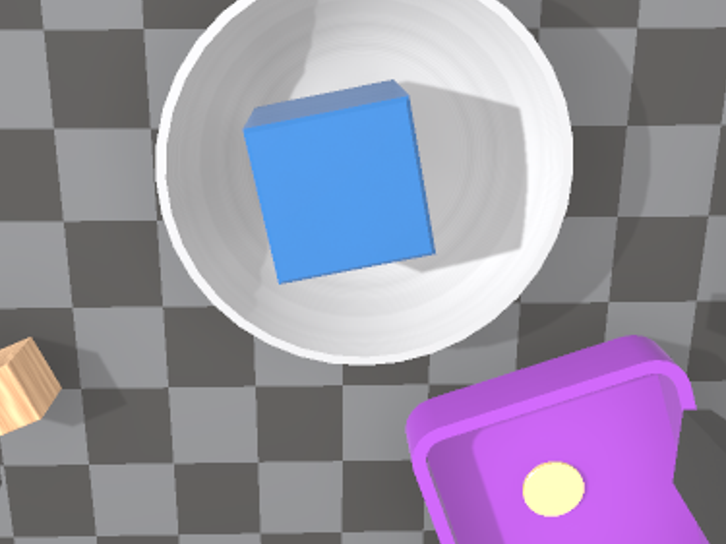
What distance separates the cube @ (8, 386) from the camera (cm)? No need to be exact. Its depth is about 26 cm.
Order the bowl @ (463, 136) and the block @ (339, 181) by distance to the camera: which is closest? The block is closer.
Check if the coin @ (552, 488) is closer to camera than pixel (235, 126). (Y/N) N
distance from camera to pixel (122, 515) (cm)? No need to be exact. Roughly 30 cm from the viewpoint.
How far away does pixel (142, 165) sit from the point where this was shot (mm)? It's 258 mm away.
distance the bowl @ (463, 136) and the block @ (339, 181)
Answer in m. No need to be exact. Around 0.06 m, point to point.
